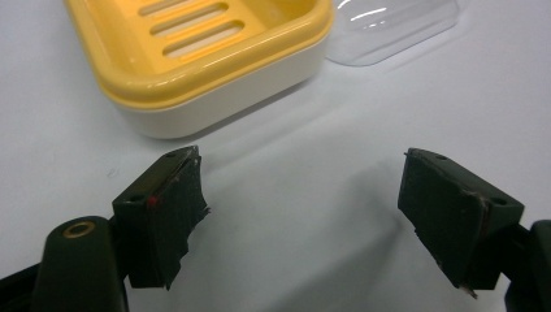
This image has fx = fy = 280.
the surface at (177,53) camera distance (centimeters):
13.5
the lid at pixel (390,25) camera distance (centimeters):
15.7
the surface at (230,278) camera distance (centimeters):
9.8
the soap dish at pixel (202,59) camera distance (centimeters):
9.3
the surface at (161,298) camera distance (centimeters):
9.6
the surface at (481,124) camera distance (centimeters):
12.6
